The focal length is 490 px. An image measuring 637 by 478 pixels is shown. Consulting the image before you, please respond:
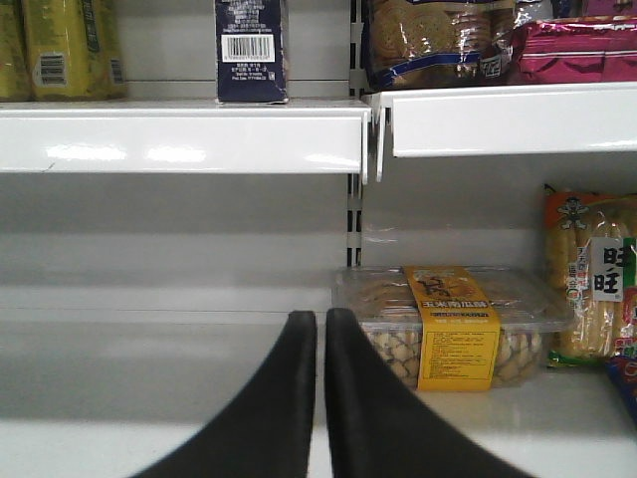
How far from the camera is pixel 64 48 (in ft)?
1.499

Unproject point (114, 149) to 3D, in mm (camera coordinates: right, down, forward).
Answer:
(-103, -37, 249)

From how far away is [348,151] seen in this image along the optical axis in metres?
0.243

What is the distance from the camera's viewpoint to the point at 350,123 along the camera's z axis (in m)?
0.243

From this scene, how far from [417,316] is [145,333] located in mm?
365

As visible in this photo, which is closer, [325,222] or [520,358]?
[520,358]

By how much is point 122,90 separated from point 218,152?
15.05 inches

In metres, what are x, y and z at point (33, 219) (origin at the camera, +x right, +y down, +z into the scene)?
(-0.368, -0.005, 0.638)

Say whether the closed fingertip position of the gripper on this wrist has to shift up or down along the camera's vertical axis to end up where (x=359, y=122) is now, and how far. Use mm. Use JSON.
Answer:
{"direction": "up", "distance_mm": 80}

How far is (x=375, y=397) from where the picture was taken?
78 millimetres

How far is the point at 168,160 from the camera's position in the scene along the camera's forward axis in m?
0.248

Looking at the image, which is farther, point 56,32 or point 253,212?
point 253,212

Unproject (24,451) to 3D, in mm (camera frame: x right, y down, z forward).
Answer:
(-265, 205, 444)

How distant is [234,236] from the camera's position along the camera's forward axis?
0.629 metres

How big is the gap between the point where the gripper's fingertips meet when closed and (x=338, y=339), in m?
0.023

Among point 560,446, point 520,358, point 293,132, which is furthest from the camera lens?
point 520,358

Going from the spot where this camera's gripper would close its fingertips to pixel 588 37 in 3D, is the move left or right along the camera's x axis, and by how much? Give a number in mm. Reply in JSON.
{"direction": "right", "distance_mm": 167}

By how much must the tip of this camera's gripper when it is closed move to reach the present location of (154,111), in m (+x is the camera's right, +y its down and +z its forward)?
(-0.083, -0.087, 0.130)

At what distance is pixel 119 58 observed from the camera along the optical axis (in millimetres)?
561

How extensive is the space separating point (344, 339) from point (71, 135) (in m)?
0.210

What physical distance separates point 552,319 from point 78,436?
0.463 meters

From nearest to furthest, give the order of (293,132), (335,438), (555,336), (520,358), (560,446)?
1. (335,438)
2. (293,132)
3. (560,446)
4. (520,358)
5. (555,336)

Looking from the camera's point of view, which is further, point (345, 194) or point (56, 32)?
point (345, 194)

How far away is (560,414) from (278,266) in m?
0.351

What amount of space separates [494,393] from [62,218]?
21.81 inches

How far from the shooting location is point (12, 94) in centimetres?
43.2

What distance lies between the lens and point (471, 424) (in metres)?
0.463
